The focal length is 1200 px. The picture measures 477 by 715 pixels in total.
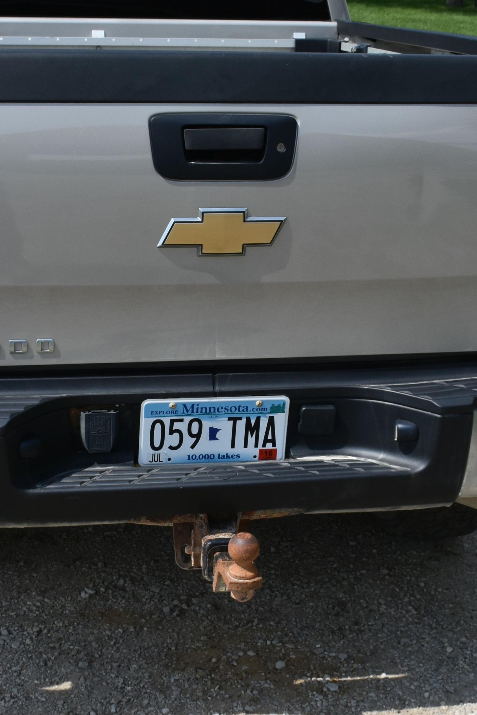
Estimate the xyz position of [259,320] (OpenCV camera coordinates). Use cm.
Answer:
(5, -9, 290)

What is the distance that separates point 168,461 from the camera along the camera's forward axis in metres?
2.88

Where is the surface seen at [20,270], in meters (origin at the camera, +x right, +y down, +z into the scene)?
(-0.50, -0.20, 2.72)

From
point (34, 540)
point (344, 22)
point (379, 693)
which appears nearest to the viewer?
point (379, 693)

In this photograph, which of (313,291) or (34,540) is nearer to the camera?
(313,291)

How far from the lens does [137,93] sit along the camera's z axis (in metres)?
2.65

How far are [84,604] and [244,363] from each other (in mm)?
1103

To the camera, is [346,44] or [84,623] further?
[346,44]

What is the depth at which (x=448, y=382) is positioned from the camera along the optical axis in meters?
3.01

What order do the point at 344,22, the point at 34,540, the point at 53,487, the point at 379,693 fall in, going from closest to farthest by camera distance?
the point at 53,487 → the point at 379,693 → the point at 34,540 → the point at 344,22

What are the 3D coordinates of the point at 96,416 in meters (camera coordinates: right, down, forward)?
(-0.34, 0.14, 2.84)

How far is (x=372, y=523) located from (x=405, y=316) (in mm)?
1415

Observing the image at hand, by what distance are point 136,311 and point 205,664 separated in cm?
112

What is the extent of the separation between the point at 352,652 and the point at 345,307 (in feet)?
3.62

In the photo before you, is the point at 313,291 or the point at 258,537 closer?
the point at 313,291

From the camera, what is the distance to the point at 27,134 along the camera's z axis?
8.58 ft

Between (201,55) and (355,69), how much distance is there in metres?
0.36

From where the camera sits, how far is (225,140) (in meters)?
2.70

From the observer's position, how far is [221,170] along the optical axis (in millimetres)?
2716

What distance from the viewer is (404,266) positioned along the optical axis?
2922 mm

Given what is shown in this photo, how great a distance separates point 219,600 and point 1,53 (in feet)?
6.09

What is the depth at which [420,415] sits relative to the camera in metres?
2.92

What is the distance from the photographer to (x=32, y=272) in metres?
2.73
